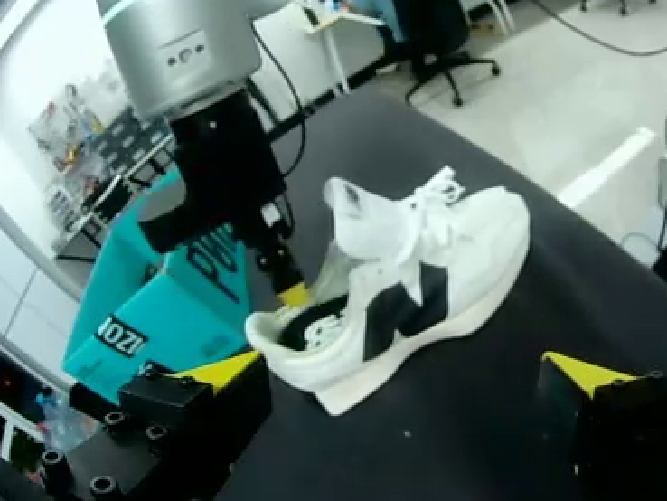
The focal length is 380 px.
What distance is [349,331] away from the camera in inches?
12.26

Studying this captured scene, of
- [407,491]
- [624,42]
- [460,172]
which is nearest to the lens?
[407,491]

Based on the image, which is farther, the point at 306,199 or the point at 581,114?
the point at 581,114

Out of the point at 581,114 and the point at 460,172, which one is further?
the point at 581,114

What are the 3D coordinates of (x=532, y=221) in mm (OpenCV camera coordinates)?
(211, -28, 367)

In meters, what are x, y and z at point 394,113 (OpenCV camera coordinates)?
(0.117, -0.271, 0.714)

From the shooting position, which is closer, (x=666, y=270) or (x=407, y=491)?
(x=407, y=491)

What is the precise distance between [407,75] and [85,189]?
3.09m

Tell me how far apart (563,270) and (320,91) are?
3144mm

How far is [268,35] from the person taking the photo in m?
2.73

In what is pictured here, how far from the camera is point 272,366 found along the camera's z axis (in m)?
0.33

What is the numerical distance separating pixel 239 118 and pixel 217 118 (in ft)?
0.05

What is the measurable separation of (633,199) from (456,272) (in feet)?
4.00

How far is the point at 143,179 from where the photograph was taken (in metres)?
3.21

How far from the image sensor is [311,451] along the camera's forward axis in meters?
0.34

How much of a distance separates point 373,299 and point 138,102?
8.98 inches

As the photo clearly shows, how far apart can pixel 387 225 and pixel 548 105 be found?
1.84 m

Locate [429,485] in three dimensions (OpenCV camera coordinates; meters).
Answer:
(0.067, 0.193, 0.262)

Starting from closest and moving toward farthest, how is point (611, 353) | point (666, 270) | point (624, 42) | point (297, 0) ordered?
point (611, 353)
point (666, 270)
point (624, 42)
point (297, 0)

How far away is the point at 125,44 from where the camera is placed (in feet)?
0.59

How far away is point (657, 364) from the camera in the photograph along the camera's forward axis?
20.6 cm

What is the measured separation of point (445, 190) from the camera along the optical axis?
1.112 feet

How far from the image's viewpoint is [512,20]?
100.93 inches
